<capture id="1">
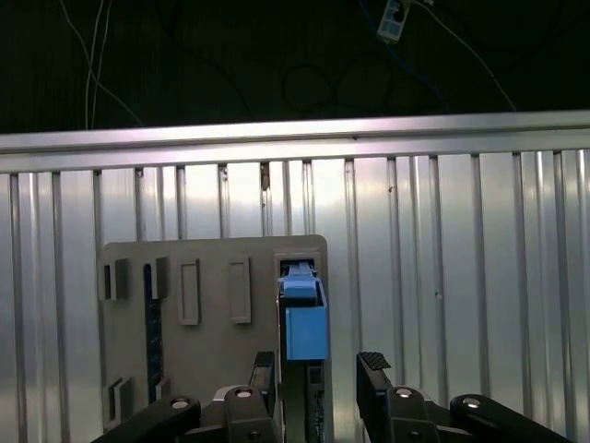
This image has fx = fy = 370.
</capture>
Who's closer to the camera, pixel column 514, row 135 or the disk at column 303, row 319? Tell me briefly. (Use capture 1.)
The nearer one is the disk at column 303, row 319.
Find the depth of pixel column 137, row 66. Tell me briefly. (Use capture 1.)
Roughly 1193 mm.
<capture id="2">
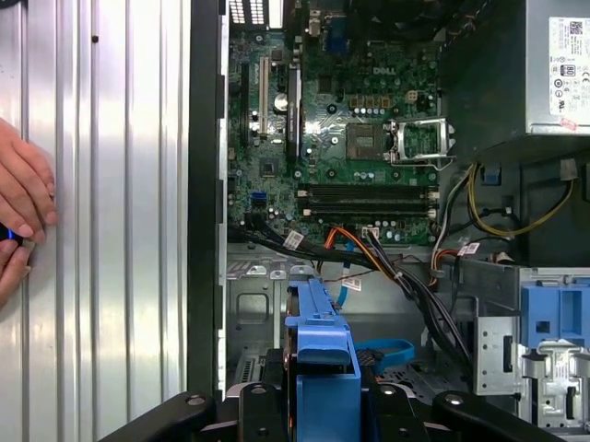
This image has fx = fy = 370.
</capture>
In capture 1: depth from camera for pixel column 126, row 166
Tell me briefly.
Close to 345 mm.
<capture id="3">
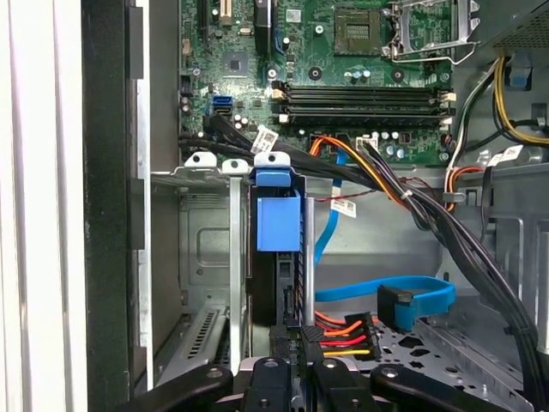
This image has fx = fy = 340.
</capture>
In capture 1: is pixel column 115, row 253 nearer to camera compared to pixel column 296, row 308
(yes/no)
No.
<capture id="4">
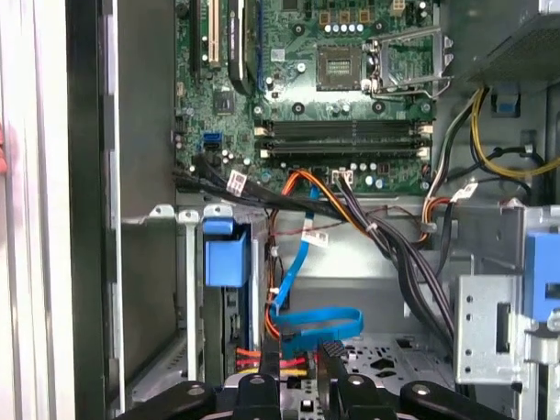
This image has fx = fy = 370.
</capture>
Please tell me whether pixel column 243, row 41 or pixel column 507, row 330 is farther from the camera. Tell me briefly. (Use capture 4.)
Pixel column 243, row 41, it's more distant.
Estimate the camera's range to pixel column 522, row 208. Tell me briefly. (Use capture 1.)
344 mm or so.
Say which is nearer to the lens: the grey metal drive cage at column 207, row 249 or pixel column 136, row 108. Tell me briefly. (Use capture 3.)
Closer: pixel column 136, row 108
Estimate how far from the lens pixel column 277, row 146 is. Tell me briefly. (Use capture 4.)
Estimated at 342 mm.
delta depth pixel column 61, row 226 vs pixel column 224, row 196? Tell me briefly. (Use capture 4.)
92 mm more distance.
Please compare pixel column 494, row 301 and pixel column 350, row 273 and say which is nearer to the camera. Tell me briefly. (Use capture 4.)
Should be pixel column 494, row 301.
